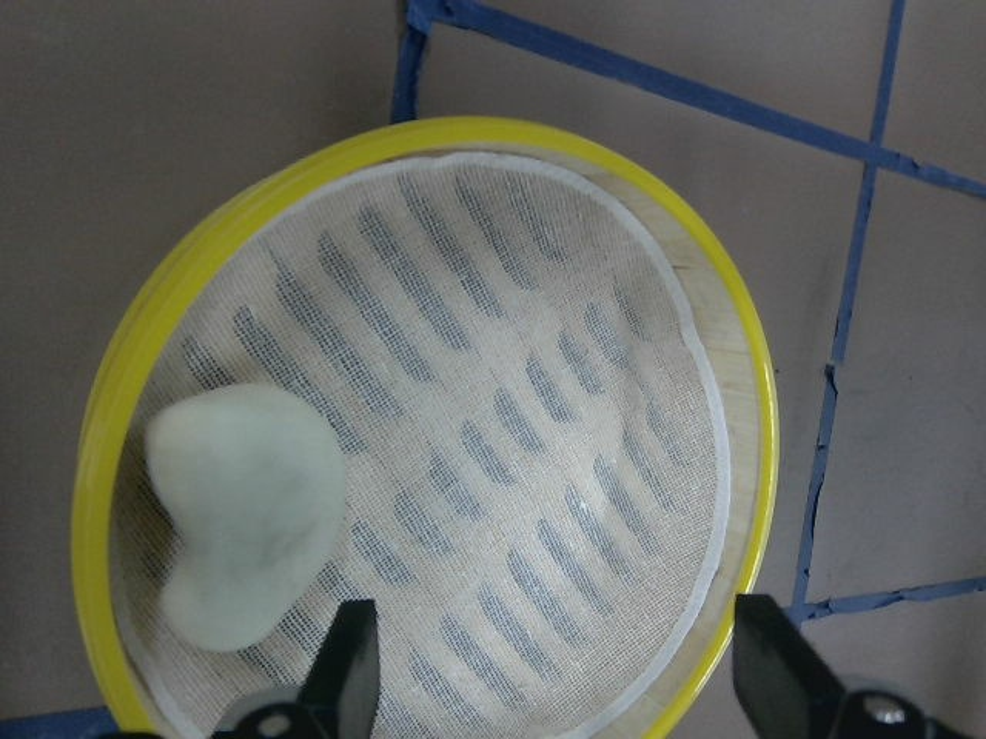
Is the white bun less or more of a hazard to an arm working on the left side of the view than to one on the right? more
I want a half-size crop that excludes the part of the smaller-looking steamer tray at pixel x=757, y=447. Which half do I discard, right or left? right
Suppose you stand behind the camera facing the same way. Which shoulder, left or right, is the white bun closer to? left
